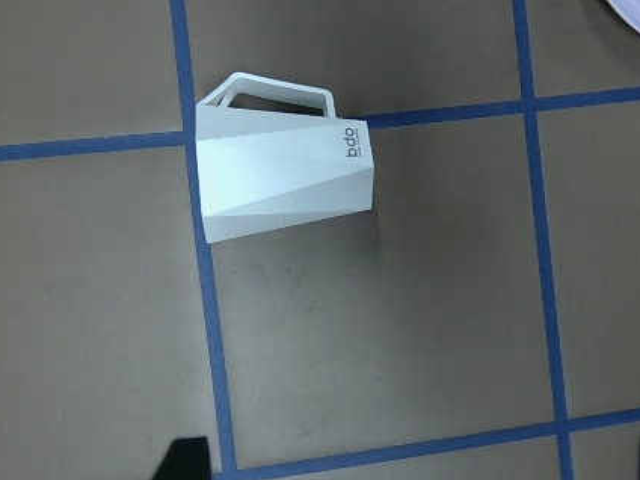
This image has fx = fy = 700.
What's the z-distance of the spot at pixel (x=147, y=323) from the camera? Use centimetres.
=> Roughly 49.0 cm.
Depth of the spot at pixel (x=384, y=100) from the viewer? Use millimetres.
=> Roughly 485 mm.
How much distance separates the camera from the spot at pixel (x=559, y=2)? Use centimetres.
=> Roughly 48.3 cm.
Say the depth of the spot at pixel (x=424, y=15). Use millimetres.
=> Roughly 480 mm.
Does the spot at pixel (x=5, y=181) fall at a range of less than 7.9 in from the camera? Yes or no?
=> No.
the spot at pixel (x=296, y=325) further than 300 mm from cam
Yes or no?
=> Yes.
